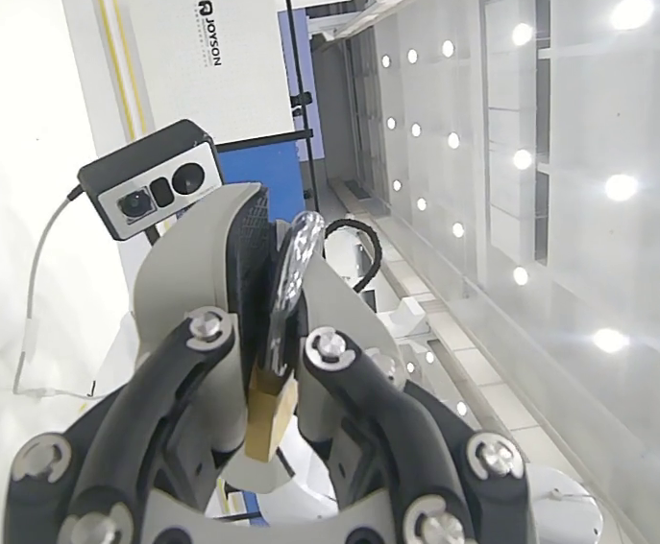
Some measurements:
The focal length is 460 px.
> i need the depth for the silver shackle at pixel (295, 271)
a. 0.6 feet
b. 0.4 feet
b
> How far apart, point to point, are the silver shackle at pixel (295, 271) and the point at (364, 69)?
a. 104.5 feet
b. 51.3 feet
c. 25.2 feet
c
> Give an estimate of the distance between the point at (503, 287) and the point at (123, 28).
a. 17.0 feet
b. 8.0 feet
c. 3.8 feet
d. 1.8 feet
a
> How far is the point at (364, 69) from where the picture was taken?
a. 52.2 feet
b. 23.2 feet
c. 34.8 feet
b
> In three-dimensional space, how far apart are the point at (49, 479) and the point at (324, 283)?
0.2 feet
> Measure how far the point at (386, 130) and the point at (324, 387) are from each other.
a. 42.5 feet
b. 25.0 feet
b
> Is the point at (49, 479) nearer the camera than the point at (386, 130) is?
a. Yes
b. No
a
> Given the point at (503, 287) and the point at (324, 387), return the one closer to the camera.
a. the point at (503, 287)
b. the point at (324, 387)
b
